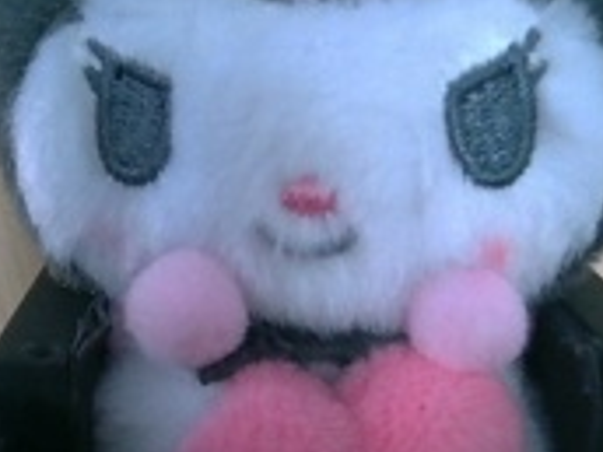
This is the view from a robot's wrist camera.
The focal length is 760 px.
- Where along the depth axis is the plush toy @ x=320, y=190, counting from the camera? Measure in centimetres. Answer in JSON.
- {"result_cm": 7.1}
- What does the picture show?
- A fluffy white plush character with a small smile and pink details sits close to the camera, between dark parts at the lower left and right.
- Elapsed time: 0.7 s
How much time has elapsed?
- The elapsed time is 0.7 s.
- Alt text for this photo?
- Close-up of a white plush toy's face with dark embroidered eyes, a pink nose and pink pom-poms.
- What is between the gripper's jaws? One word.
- Plush
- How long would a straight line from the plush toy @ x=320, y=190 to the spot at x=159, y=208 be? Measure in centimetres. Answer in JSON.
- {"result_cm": 1.5}
